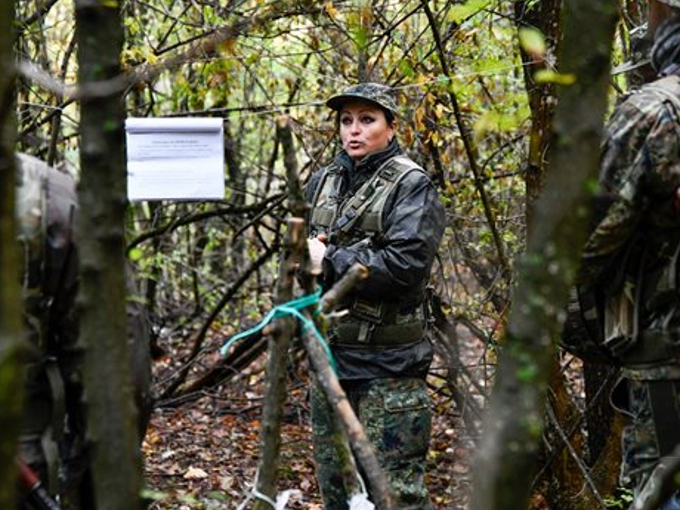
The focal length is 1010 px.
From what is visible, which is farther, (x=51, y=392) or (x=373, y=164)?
(x=373, y=164)

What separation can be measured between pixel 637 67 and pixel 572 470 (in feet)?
6.63

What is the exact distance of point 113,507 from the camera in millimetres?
1402

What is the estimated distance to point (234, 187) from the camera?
328 inches

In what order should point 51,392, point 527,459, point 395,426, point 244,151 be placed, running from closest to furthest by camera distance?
point 527,459
point 51,392
point 395,426
point 244,151

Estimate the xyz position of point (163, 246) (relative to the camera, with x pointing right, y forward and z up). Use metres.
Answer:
(-1.45, 8.31, 0.07)

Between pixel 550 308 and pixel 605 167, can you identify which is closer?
pixel 550 308

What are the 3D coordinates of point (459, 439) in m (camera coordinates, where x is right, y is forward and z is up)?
(0.70, 6.00, -1.09)

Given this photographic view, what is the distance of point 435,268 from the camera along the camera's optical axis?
613 cm

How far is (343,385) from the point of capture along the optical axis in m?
4.39

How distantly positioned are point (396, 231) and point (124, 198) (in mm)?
2845

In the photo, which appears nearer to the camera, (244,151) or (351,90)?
(351,90)

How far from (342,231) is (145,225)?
14.4 feet

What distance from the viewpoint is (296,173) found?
1815mm

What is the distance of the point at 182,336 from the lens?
27.6 ft

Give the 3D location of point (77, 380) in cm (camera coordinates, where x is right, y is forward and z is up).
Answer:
(-72, 277, -34)

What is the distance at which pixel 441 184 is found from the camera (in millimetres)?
5989

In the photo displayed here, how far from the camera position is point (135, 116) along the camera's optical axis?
7.64m

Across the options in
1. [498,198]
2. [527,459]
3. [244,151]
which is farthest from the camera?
[244,151]

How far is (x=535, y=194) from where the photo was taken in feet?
14.3

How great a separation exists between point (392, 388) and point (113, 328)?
297cm

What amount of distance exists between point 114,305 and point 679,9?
2.31 meters

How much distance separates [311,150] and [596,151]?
5751mm
